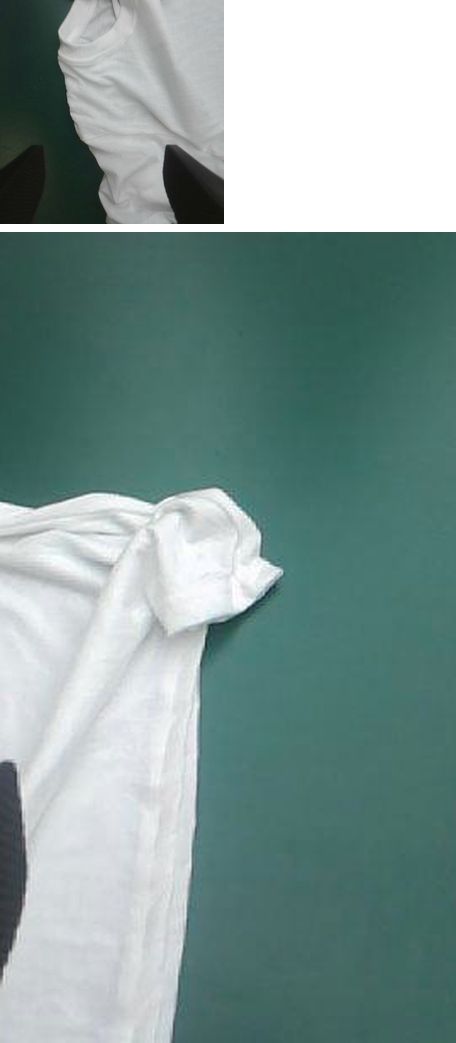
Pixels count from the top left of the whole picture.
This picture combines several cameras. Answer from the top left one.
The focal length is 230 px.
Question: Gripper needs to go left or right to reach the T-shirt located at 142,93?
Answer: right

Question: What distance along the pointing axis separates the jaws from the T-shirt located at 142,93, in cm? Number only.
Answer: 16.9

